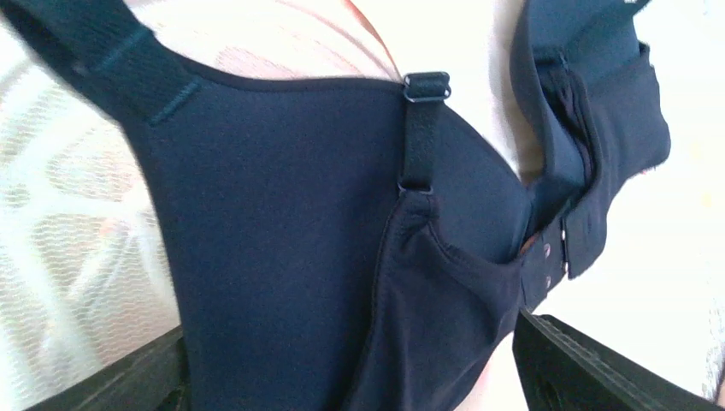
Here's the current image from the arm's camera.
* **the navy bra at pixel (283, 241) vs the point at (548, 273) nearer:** navy bra at pixel (283, 241)
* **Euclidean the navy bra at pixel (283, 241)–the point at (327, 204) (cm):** 2.1
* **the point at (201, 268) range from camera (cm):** 11.1
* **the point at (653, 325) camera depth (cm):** 25.9
